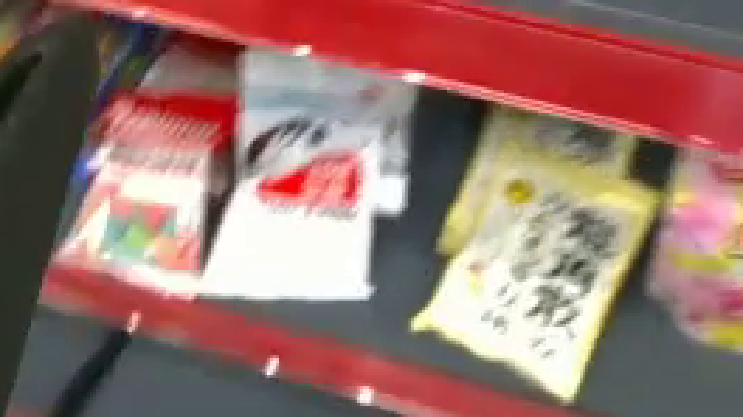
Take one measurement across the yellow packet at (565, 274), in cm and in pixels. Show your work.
True span ≈ 11.6 cm
Endpoints: (475, 233), (615, 298)
Span in pixels = √((615 − 475)² + (298 − 233)²) = 154 px
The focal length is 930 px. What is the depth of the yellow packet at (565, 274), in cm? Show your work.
Distance = focal length × true span ÷ span in pixels = 930 × 11.6 ÷ 154 = 70.1 cm
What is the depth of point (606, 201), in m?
0.759
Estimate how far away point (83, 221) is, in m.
0.778
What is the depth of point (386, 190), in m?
0.762
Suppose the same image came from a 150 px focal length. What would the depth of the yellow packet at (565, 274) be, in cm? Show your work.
Distance = focal length × true span ÷ span in pixels = 150 × 11.6 ÷ 154 = 11.3 cm
